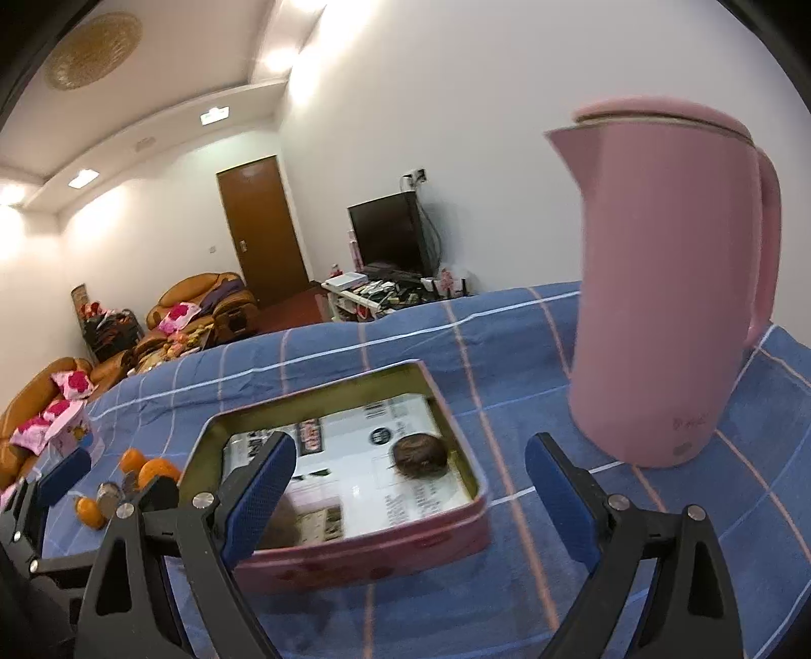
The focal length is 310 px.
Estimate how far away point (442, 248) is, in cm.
159.0
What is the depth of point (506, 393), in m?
0.260
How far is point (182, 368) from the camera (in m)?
0.333
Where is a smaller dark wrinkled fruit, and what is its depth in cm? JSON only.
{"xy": [420, 456], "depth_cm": 18.9}
